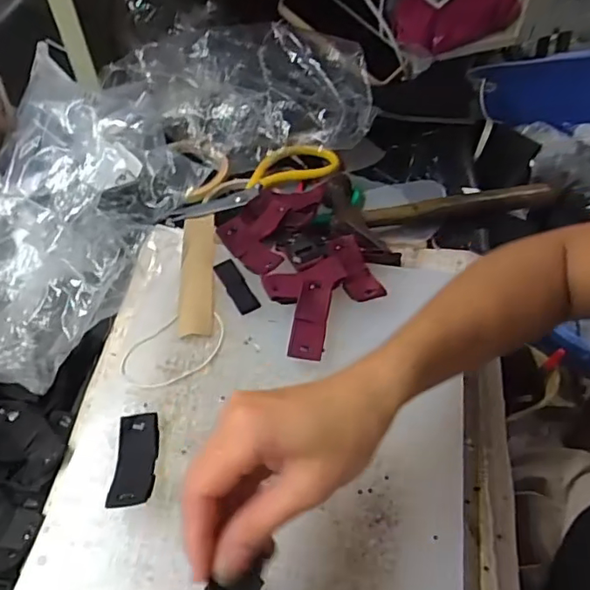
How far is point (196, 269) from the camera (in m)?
0.467
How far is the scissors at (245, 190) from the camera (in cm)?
58.0
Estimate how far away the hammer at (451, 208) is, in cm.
56.9
